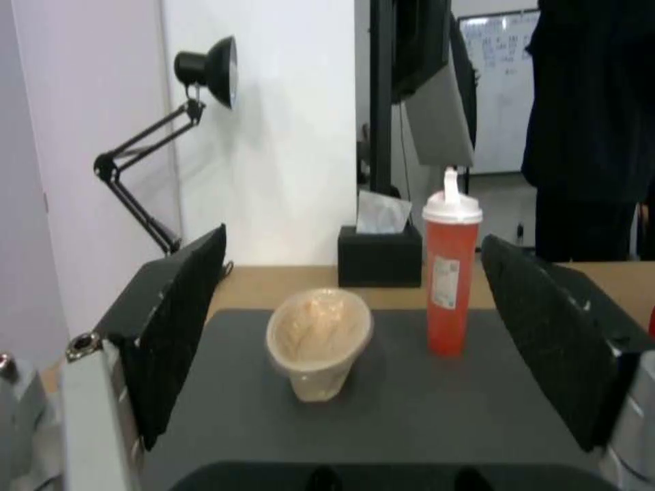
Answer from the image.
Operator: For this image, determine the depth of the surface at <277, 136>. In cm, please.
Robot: 92.8 centimetres.
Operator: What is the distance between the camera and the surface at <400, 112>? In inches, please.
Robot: 104.7 inches.
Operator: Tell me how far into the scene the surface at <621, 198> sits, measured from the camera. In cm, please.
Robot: 113.3 centimetres.
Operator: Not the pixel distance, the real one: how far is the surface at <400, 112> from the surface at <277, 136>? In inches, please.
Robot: 77.5 inches.
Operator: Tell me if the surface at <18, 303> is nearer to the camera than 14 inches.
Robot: No.
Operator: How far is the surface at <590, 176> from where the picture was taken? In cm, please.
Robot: 115.6 centimetres.
